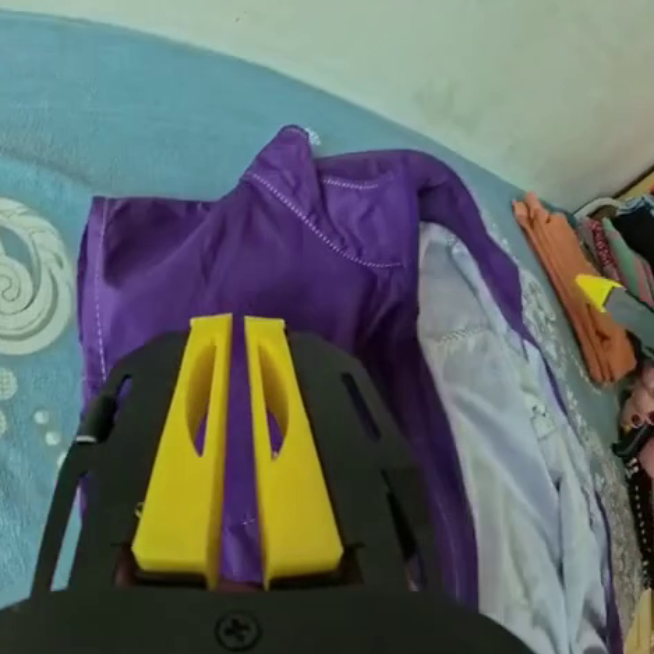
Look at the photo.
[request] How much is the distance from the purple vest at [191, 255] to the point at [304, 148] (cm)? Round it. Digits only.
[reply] 18
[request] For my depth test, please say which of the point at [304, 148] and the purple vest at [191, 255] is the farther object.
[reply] point at [304, 148]
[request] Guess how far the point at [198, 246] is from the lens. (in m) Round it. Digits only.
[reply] 0.25
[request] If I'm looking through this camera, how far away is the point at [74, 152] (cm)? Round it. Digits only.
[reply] 28
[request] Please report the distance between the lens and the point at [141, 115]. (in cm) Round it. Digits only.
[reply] 35
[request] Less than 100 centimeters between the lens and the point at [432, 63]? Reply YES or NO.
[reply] YES
